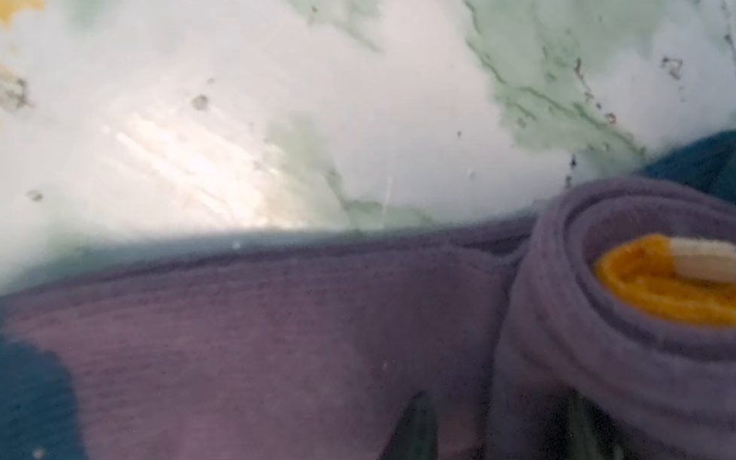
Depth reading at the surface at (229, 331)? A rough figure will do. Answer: approximately 11 centimeters
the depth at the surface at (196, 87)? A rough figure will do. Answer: approximately 10 centimeters
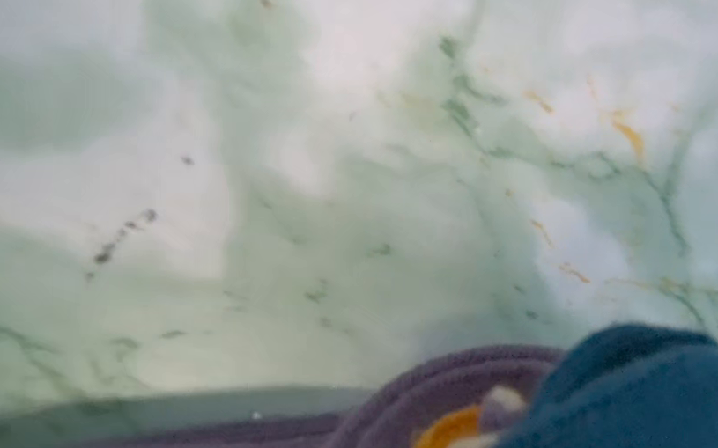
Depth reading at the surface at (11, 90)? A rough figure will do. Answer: approximately 11 centimeters
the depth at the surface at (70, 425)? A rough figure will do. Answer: approximately 11 centimeters
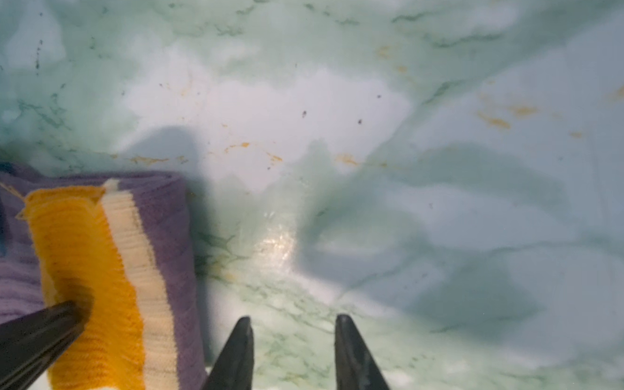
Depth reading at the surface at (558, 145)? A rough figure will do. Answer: approximately 9 centimeters
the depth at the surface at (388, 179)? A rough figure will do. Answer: approximately 10 centimeters
